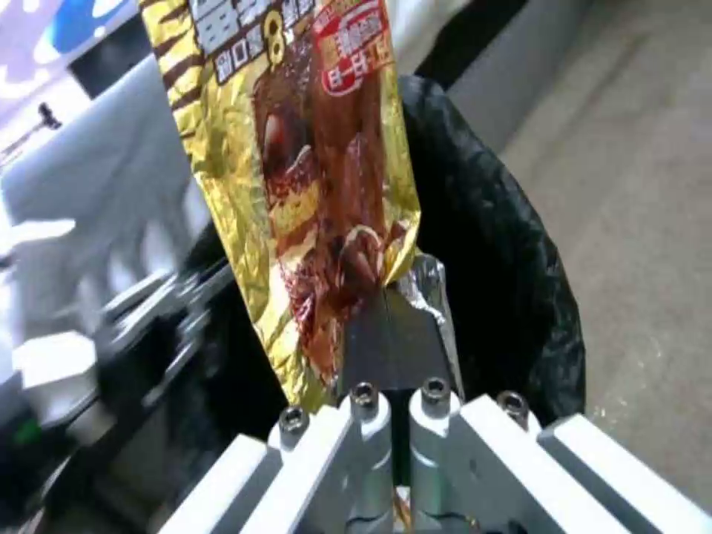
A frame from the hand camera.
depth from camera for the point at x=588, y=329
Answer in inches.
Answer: 20.7 in.
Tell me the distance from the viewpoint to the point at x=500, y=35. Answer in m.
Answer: 0.911 m.
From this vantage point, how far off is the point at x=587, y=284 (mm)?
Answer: 573 mm.
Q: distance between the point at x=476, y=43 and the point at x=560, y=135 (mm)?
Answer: 258 mm.
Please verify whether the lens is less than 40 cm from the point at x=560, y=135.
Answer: No.
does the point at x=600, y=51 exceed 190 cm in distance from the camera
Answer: No.
